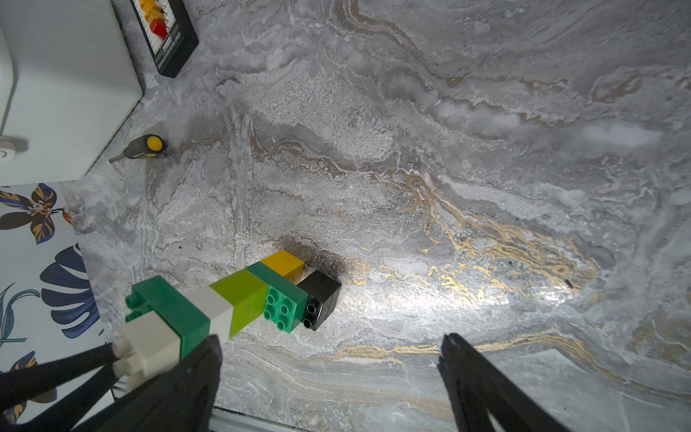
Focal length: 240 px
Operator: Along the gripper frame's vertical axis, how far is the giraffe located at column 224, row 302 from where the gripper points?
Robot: Down: 56 millimetres.
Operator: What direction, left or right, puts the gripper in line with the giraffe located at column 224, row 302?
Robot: Left.
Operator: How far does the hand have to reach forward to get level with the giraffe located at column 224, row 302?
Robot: 76 millimetres.
